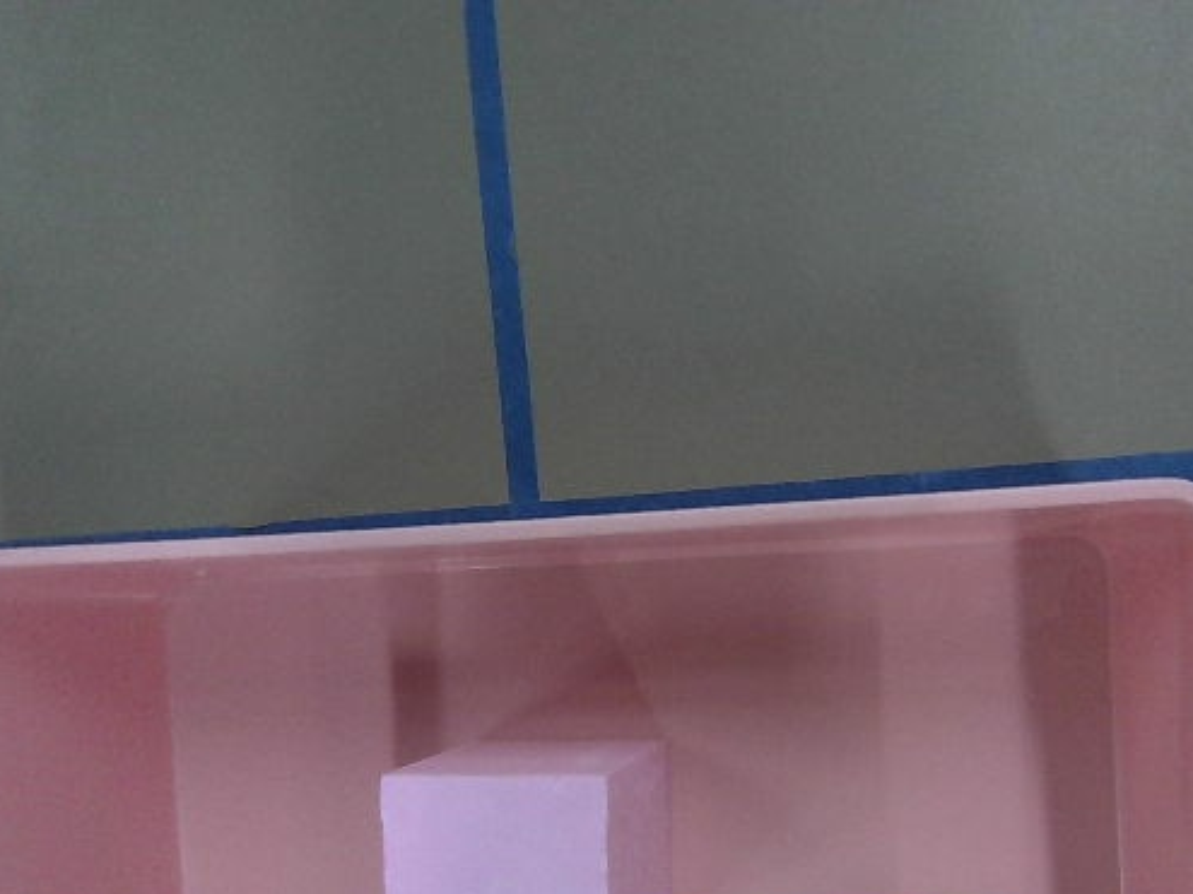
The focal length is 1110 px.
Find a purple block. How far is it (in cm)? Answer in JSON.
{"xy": [526, 849], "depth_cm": 28.7}
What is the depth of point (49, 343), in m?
0.378
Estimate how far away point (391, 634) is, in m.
0.358
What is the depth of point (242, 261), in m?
0.366
